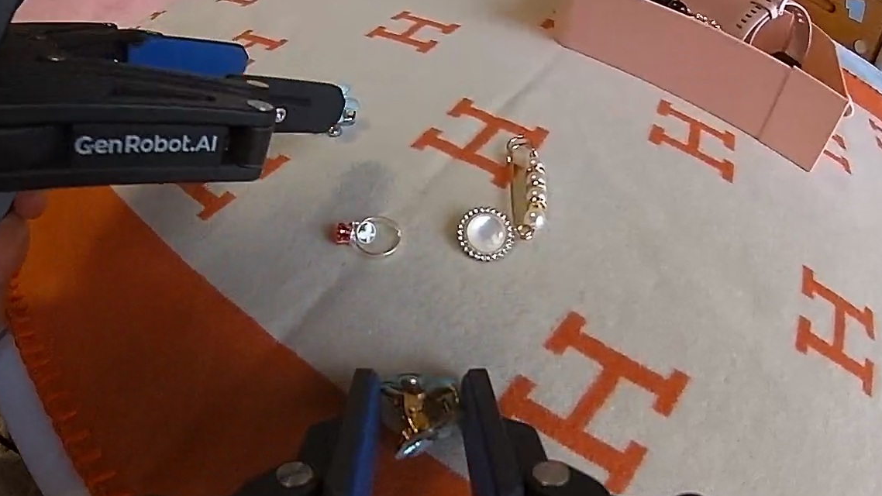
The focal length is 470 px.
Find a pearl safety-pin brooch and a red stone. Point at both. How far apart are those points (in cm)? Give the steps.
Pearl safety-pin brooch: at (521, 187), depth ≈ 17.5 cm
Red stone: at (370, 233), depth ≈ 16.3 cm
Gap across the image ≈ 5.8 cm
Depth gap = 17.5 − 16.3 = 1.2 cm
Straight-line distance = √(gap across the image² + depth gap²) = √(5.8² + 1.2²) = 5.9 cm
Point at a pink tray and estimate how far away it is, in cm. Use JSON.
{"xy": [690, 70], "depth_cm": 20.7}
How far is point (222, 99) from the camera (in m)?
0.101
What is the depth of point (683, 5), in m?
0.247
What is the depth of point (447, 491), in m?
0.112
